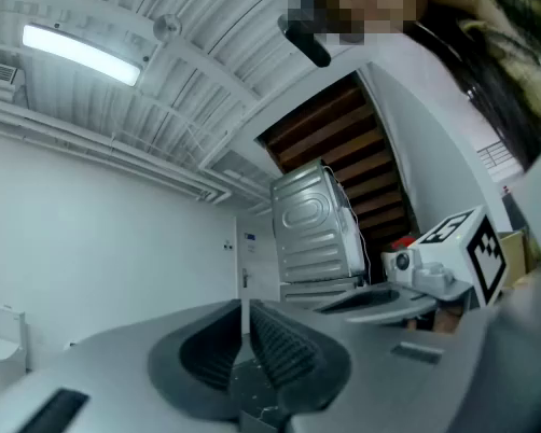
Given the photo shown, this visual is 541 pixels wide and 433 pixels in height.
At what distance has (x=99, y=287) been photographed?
104.0 centimetres

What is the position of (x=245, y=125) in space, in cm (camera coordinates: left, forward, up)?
(23.4, 150.6, 92.0)

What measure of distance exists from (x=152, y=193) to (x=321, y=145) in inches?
87.20

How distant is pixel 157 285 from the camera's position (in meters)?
1.553

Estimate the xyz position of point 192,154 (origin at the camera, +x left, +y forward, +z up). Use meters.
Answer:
(1.040, 1.973, 0.857)

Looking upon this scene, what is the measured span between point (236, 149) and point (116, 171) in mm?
1583

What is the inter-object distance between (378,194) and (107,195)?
3452 mm

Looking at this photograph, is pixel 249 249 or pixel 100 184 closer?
pixel 100 184

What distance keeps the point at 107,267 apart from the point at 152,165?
131.9 centimetres

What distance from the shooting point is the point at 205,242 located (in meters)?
2.276

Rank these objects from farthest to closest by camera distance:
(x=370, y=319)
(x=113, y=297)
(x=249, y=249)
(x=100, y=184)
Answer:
(x=249, y=249) > (x=100, y=184) > (x=113, y=297) > (x=370, y=319)

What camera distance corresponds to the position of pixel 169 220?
1939 millimetres

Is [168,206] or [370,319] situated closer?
[370,319]

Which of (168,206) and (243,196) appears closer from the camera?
(168,206)

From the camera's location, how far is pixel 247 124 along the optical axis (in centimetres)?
149.8

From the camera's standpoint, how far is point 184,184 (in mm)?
2186

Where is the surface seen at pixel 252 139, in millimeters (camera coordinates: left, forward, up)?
(179, 1688, 849)

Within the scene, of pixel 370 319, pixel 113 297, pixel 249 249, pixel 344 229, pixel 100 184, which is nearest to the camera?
pixel 370 319

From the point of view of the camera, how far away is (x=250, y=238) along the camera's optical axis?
3.071m

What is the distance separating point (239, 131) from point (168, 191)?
1.342m

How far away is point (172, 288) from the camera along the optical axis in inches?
66.48

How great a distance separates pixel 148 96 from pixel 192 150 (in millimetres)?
933

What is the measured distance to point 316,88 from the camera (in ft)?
4.035
